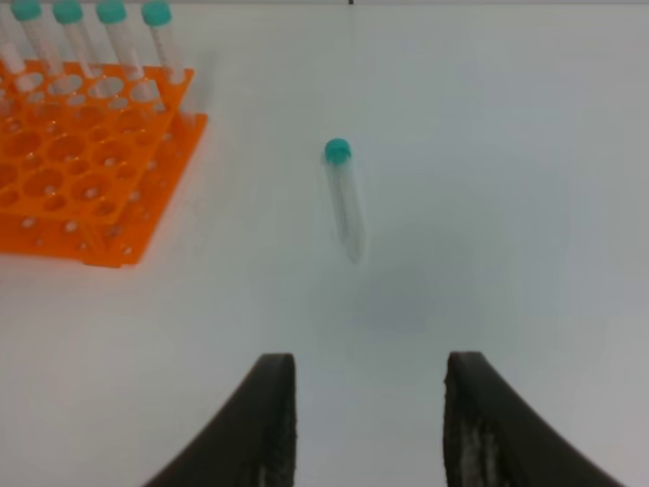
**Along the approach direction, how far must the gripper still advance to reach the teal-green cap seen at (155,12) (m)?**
0.403

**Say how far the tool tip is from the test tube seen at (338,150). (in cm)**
41.6

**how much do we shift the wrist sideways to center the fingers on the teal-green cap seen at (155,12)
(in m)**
left: 0.128

